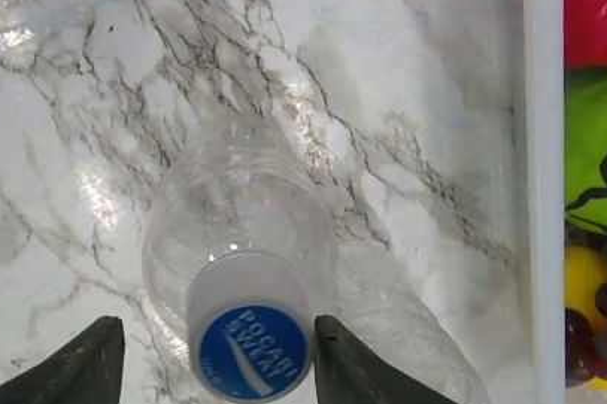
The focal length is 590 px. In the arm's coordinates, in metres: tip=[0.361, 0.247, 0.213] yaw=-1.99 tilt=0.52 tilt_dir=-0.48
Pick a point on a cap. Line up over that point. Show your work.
Cap: pixel (248, 307)
Spot straight below the gripper: (217, 327)
Gap right in the image ≈ 0.008 m
Gap up in the image ≈ 0.014 m
Image right, in the arm's axes = (cos(yaw), sin(yaw)) = (cos(-1.99), sin(-1.99)) = (-0.407, -0.913)
Image up, in the arm's axes = (-sin(yaw), cos(yaw)) = (0.913, -0.407)
Move = gap right · image right + gap up · image up = 0.008 · (-0.407, -0.913) + 0.014 · (0.913, -0.407) = (0.010, -0.013) m
Goal = tip + move = (0.361, 0.247) + (0.010, -0.013) = (0.371, 0.234) m
Length of the move = √(0.010² + (-0.013)²) = 0.016 m
Lined up already (within 0.02 m)? 0.016 < 0.02, so yes
